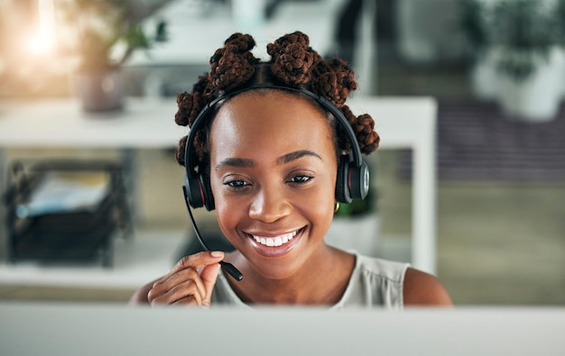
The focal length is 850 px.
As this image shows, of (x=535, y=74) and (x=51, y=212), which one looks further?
(x=535, y=74)

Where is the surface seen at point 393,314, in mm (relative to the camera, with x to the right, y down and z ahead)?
(34, 42, 261)

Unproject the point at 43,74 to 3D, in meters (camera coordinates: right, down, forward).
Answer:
(-0.67, -0.29, 2.38)

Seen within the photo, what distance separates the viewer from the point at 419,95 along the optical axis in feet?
12.2

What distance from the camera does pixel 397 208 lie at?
266 cm

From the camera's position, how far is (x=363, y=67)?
3168 millimetres

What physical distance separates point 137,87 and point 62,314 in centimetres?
181

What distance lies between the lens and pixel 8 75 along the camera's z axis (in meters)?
2.39

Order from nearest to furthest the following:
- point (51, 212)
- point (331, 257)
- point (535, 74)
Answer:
1. point (331, 257)
2. point (51, 212)
3. point (535, 74)

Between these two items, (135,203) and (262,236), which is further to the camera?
(135,203)

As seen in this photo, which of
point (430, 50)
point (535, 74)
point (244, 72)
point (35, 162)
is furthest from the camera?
point (430, 50)

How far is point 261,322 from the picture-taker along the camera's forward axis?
0.84 ft

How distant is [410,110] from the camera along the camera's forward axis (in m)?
1.58

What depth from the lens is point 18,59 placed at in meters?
2.48

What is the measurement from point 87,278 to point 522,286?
3.56ft

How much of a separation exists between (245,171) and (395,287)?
0.55 feet

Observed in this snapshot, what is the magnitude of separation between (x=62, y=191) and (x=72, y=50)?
1.01ft

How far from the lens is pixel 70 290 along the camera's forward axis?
195 centimetres

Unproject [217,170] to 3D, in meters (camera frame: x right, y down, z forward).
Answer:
(-0.04, 0.00, 0.53)

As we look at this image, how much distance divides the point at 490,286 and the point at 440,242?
30 cm

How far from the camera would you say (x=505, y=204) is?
2695mm

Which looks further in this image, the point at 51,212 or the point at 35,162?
the point at 35,162

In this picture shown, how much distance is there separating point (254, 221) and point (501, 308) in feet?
0.88
